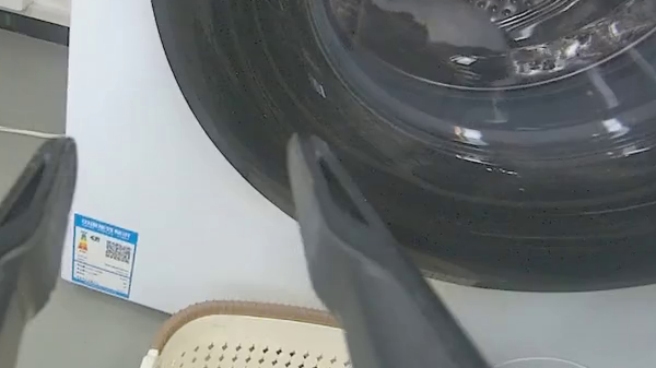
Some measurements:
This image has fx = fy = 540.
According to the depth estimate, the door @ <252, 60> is 14.1 in from the camera.
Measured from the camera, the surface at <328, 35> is 15.3 in away.
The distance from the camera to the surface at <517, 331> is 21.7 in.
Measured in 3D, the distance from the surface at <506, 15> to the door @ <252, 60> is 7.2 in.
